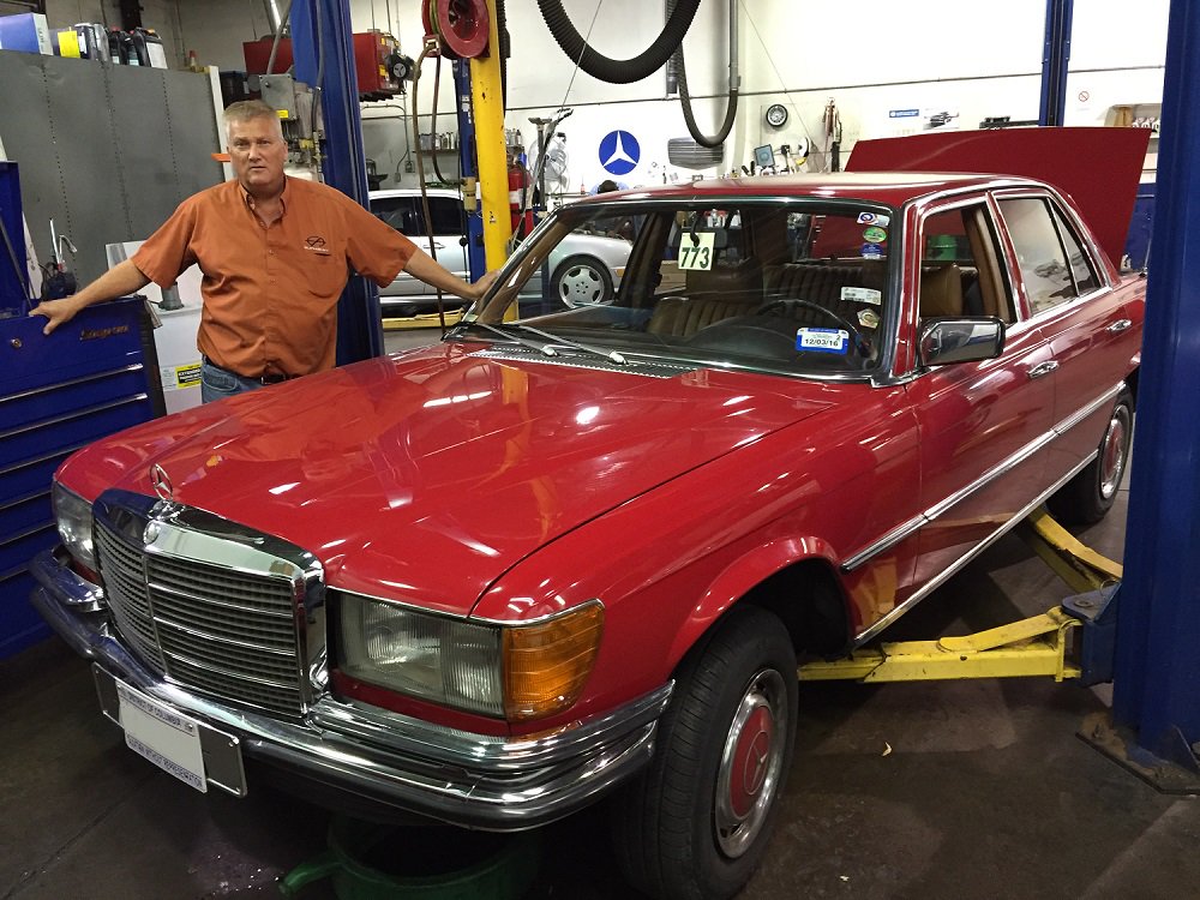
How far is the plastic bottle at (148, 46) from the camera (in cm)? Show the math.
Opposite edges: (144, 28), (154, 68)
Real size ~ 27.7 cm
Apparent size = sqrt((154 - 144)**2 + (68 - 28)**2) = 41 px
Focal length ~ 940 px
Distance from the camera = focal length * real size / apparent size = 940 * 27.7 / 41 = 635.1 cm
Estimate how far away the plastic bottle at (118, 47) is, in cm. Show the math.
Opposite edges: (118, 29), (122, 65)
Real size ~ 24.0 cm
Apparent size = sqrt((122 - 118)**2 + (65 - 29)**2) = 36 px
Distance from the camera = focal length * real size / apparent size = 940 * 24.0 / 36 = 626.7 cm
